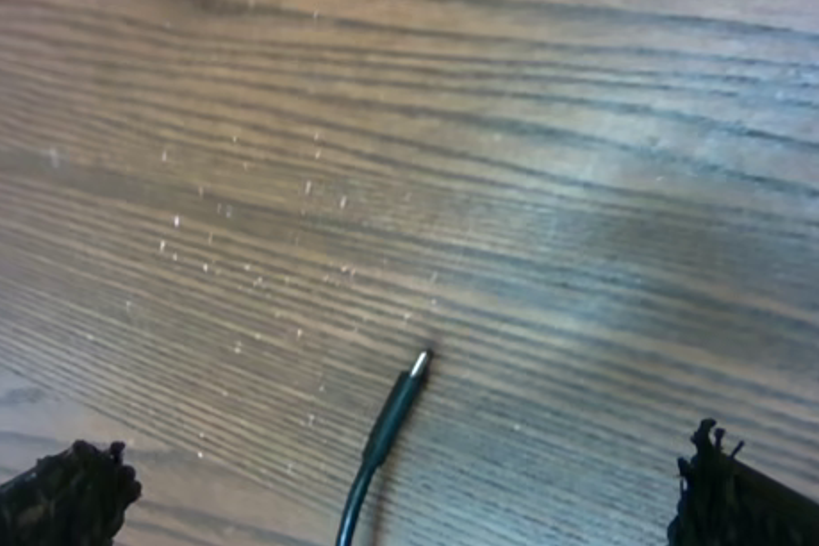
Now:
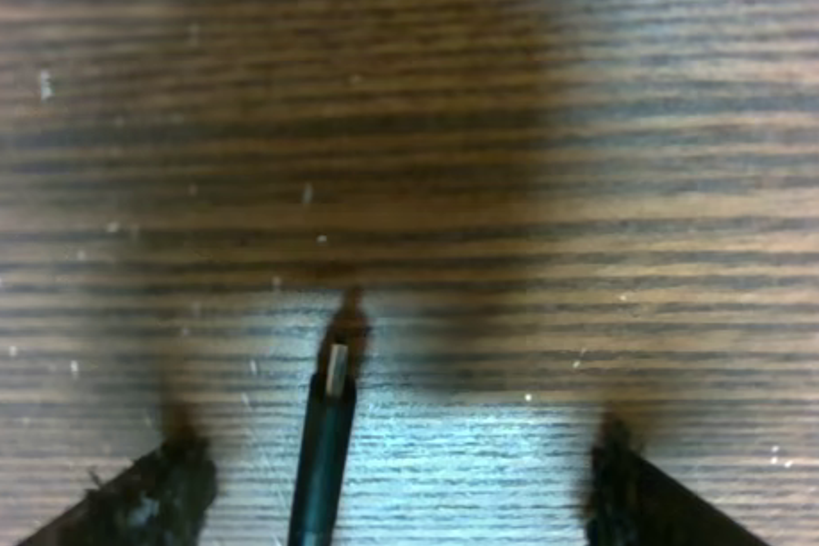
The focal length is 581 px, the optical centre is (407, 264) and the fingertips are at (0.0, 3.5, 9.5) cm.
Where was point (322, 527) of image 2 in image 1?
[383, 450]
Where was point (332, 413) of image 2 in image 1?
[411, 382]
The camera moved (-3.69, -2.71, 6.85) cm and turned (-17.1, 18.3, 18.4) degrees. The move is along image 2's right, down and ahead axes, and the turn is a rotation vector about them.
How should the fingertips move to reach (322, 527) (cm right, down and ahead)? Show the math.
Match in image 1: (383, 450)
Lens distortion: small
With the camera's turn undone = (383, 450) rotated by (17.1, -18.3, -18.4) degrees = (230, 305)
Shift in y = 305 − 527 = -222 px
Pixels from centre = 305 − 264 = 41 px
Depth = (focal length × move down − pixels from centre × move ahead) ÷ shift = (581 × (-2.71) − 41 × 6.85) ÷ (-222) = (-1574.51 − 280.85) ÷ (-222) = -1855.36 ÷ (-222) = 8.4 cm
Right of the camera = (x − centre x) × depth ÷ focal length = (322 − 407) × 8.4 ÷ 581 = -1.2 cm
Down from the camera = (y − centre y) × depth ÷ focal length = (527 − 264) × 8.4 ÷ 581 = 3.8 cm
From the fingertips = (right, down, depth) − fingertips = (-1.2, 3.8, 8.4) − (0.0, 3.5, 9.5) = (-1.2, 0.3, -1.1) cm
Is that point where the fingertips would close? yes
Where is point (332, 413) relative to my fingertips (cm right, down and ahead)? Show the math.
Match in image 1: (411, 382)
Lens distortion: small
With the camera's turn undone = (411, 382) rotated by (17.1, -18.3, -18.4) degrees = (233, 233)
Shift in y = 233 − 413 = -180 px
Pixels from centre = 233 − 264 = -31 px
Depth = (focal length × move down − pixels from centre × move ahead) ÷ shift = (581 × (-2.71) − (-31) × 6.85) ÷ (-180) = (-1574.51 − (-212.35)) ÷ (-180) = -1362.16 ÷ (-180) = 7.6 cm
Right of the camera = (x − centre x) × depth ÷ focal length = (332 − 407) × 7.6 ÷ 581 = -1.0 cm
Down from the camera = (y − centre y) × depth ÷ focal length = (413 − 264) × 7.6 ÷ 581 = 1.9 cm
From the fingertips = (right, down, depth) − fingertips = (-1.0, 1.9, 7.6) − (0.0, 3.5, 9.5) = (-1.0, -1.6, -1.9) cm
Is that point where the fingertips would close? no
